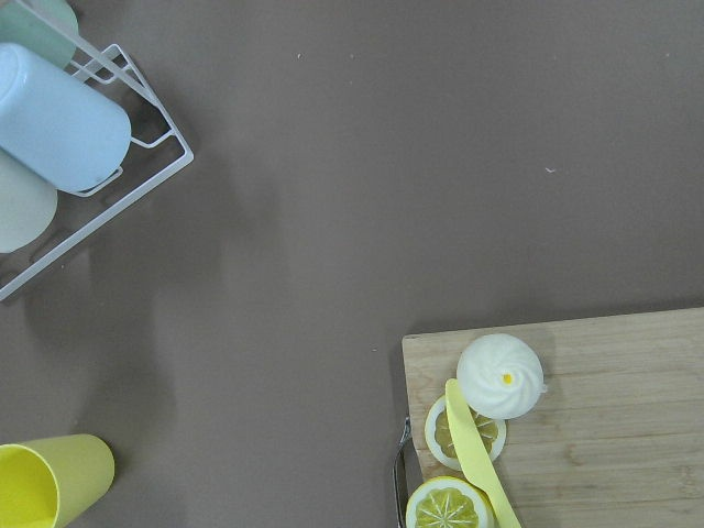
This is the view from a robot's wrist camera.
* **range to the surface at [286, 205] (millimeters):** 432
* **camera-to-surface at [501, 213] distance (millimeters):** 406
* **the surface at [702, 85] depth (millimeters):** 394
